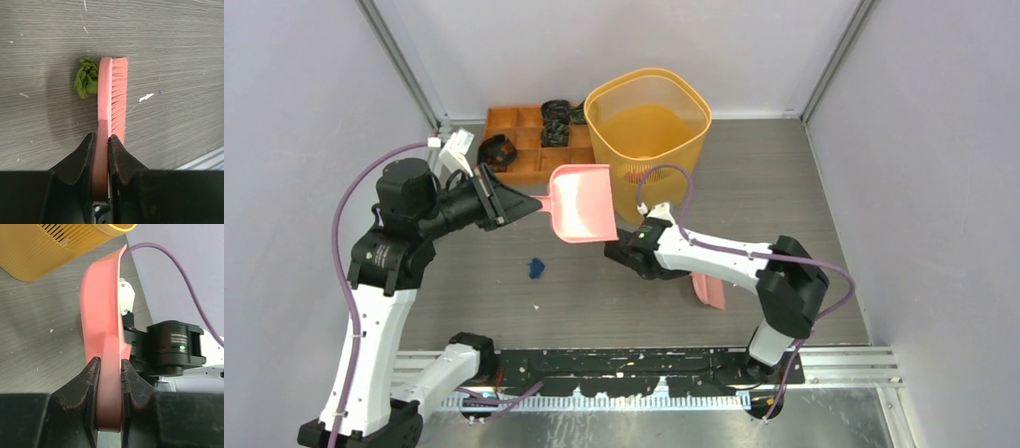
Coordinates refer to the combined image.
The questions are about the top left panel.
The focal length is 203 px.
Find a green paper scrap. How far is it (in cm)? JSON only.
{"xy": [86, 77], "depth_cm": 22.3}
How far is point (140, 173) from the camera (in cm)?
3.8
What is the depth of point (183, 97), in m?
0.342
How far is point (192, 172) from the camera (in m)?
0.034
